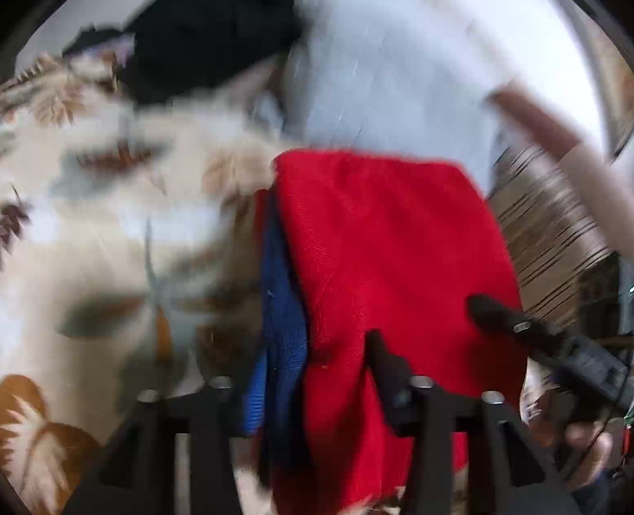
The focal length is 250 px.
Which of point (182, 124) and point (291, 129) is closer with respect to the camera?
point (182, 124)

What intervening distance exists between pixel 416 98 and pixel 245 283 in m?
0.433

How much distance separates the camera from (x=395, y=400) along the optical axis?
2.74 inches

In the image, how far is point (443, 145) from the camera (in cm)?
42.0

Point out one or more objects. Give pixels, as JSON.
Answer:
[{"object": "red knit garment", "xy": [384, 252]}, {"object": "leaf-print bedspread", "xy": [76, 235]}]

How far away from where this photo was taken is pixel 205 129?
282 mm

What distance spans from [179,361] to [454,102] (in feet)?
2.075

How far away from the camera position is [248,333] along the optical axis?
6.81 inches

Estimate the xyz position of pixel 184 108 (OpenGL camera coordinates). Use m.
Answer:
(-0.197, 0.226, -0.287)

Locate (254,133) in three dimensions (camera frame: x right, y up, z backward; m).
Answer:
(-0.090, 0.179, -0.320)

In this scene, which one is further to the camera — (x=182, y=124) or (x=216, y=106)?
(x=216, y=106)

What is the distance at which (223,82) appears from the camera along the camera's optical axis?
34.9 centimetres

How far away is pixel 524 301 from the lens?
1.530 ft

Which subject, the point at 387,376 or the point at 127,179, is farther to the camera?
the point at 127,179

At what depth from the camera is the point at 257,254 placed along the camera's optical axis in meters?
0.219

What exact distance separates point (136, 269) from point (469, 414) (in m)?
0.210

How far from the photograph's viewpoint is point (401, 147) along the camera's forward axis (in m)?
0.373

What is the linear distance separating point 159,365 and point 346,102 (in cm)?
37.7
